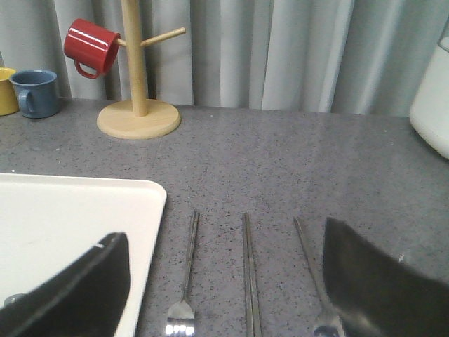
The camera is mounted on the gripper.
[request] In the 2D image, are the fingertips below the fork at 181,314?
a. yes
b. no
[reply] b. no
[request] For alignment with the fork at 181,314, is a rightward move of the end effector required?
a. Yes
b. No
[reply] b. No
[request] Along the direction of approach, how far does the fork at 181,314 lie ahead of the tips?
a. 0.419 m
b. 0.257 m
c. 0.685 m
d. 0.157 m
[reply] d. 0.157 m
